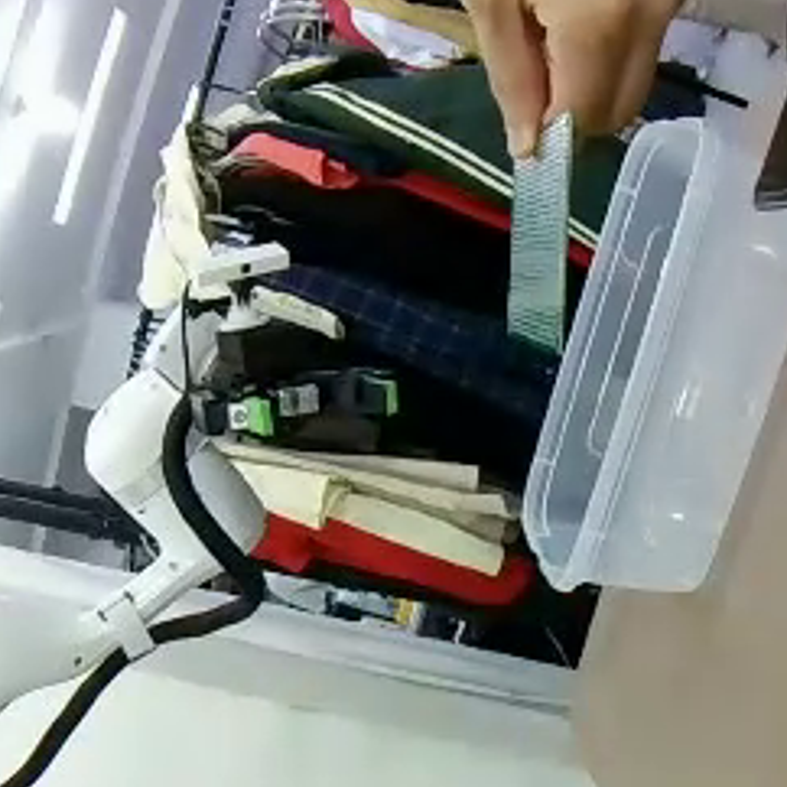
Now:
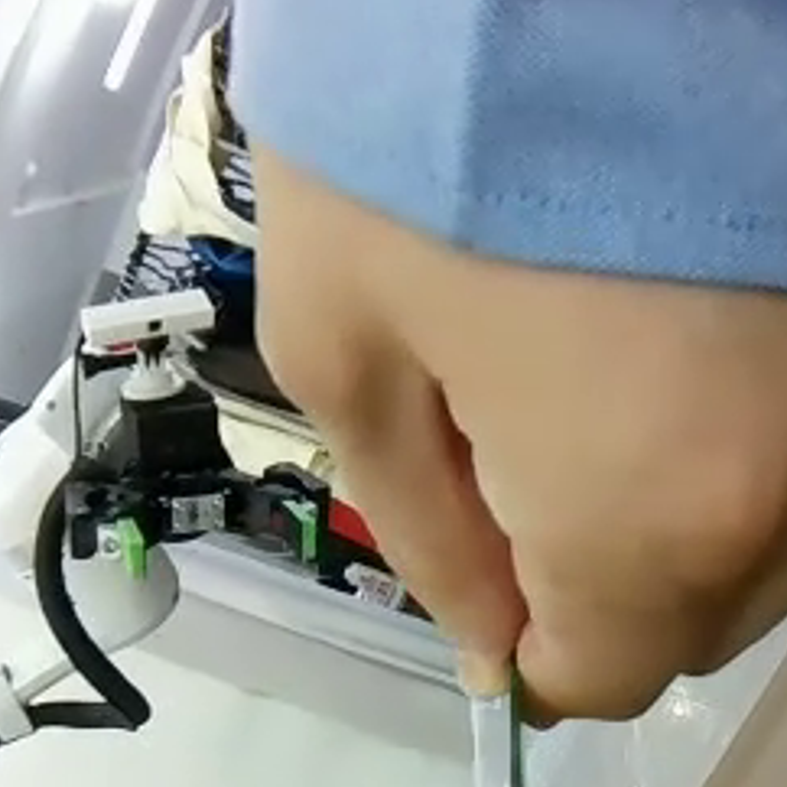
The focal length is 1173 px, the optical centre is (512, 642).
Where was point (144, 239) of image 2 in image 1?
[147, 313]
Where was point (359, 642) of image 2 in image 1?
[382, 664]
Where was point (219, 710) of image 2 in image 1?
[270, 725]
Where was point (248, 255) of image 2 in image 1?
hidden
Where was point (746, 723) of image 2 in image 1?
[744, 476]
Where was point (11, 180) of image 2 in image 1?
out of view
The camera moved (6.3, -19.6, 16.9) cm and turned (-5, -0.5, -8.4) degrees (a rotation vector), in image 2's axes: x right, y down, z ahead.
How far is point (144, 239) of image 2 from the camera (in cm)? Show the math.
Match in image 1: (147, 313)
Lens distortion: too large to triangulate
Estimated depth ≈ 174.9 cm
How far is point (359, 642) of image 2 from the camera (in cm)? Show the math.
Match in image 1: (382, 664)
Lens distortion: small
Corrected for the turn = (382, 664) rotated by (5, 0.5, 8.4) degrees = (398, 543)
Shift in y = 543 - 642 = -99 px
Pixels from centre = 543 - 642 = -99 px
Depth = (focal length * move down - pixels from centre * move ahead) / shift = (1173 * (-19.6) - (-99) * 16.9) / (-99) = (-22990.8 - (-1673.1)) / (-99) = -21317.7 / (-99) = 215.3 cm
